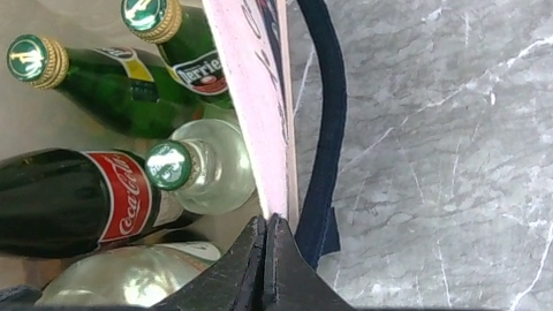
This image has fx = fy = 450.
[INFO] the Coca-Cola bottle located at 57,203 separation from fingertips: 0.128 meters
